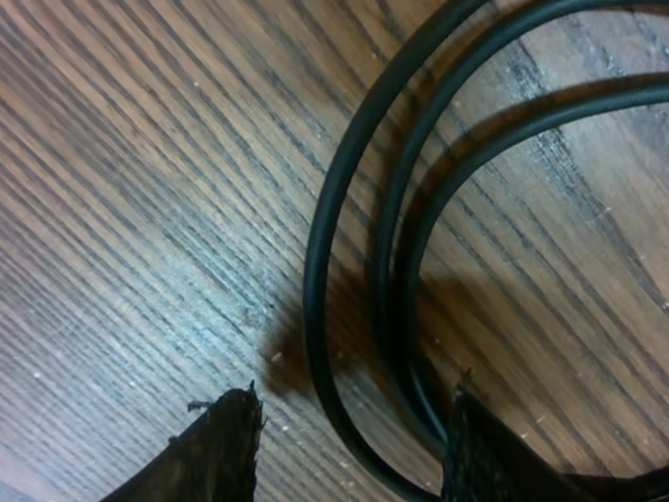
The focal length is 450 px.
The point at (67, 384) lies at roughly 115 mm from the camera.
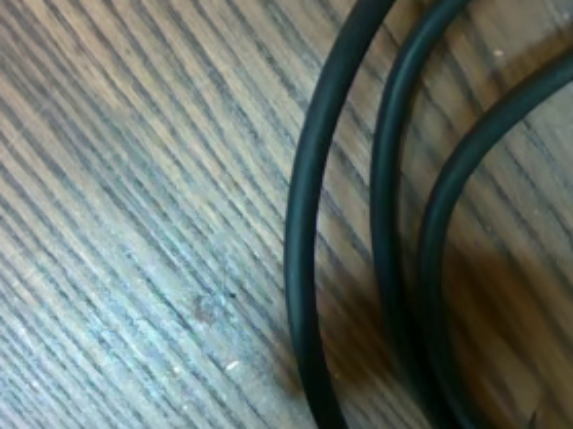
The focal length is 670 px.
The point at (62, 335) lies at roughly 120 mm from the camera.
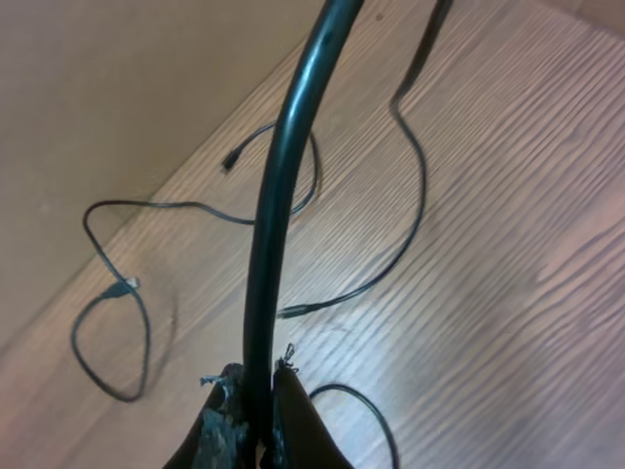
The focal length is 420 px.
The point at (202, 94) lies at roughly 466 mm from the camera.
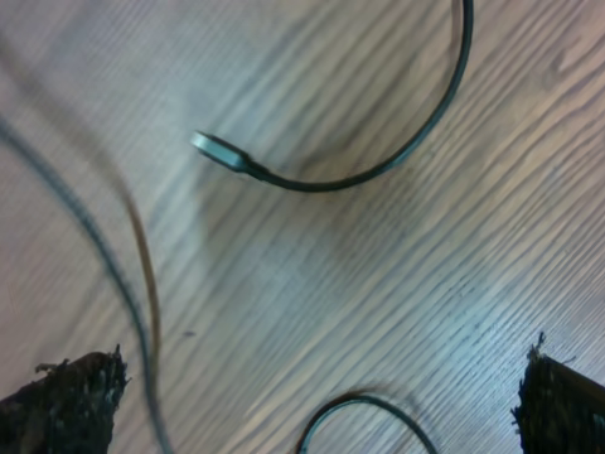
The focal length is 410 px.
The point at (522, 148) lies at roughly 223 mm from the camera.
